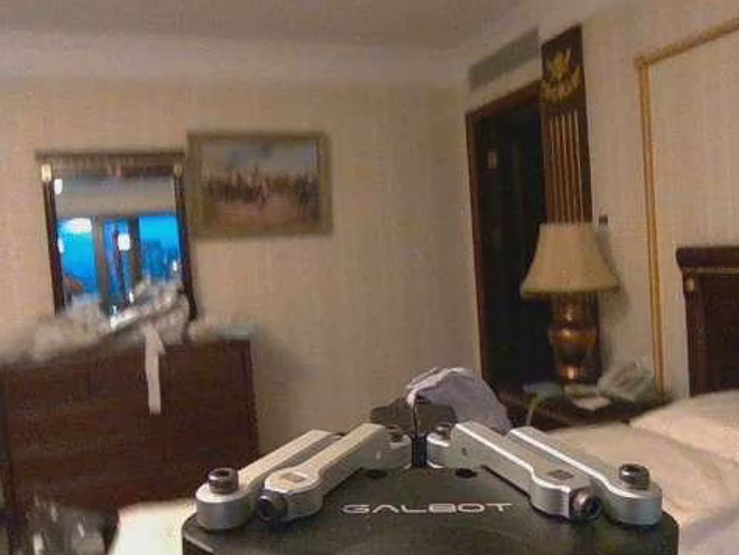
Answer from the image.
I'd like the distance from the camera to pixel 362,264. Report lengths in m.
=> 3.908m
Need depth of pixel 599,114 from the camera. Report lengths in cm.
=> 288.2cm
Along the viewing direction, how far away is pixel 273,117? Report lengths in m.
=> 3.698m
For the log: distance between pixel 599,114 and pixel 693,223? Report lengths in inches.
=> 29.3in
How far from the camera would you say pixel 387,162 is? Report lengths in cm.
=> 395.1cm
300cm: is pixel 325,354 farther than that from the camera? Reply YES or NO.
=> YES
